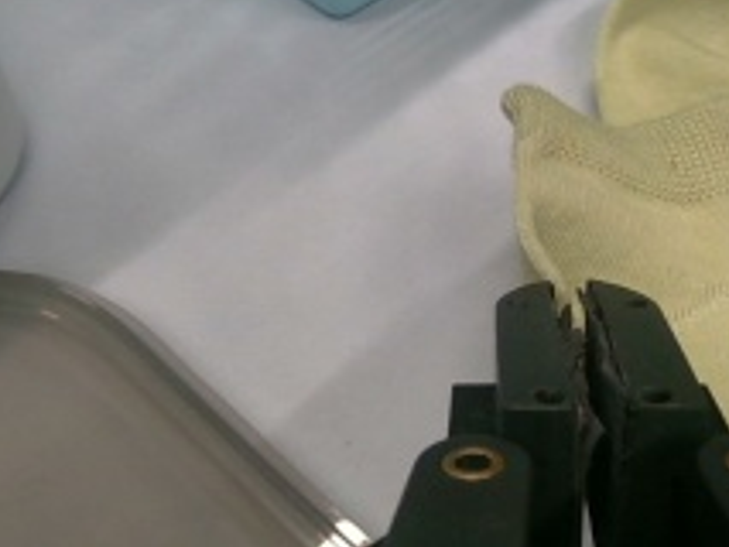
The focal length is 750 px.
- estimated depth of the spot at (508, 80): 0.170 meters
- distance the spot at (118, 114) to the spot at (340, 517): 0.101 meters
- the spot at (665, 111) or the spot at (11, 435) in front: The spot at (11, 435)
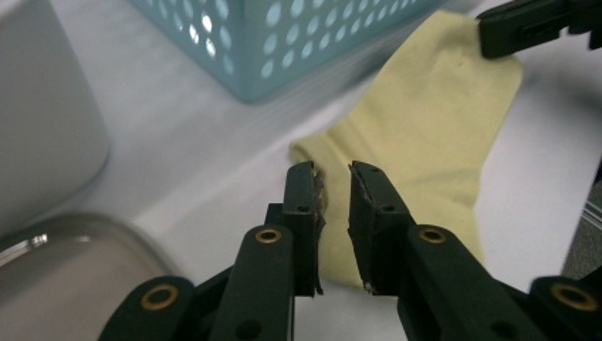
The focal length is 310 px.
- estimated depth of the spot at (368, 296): 0.127 meters
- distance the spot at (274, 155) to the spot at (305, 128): 0.026 meters
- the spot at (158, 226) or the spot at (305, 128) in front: The spot at (158, 226)
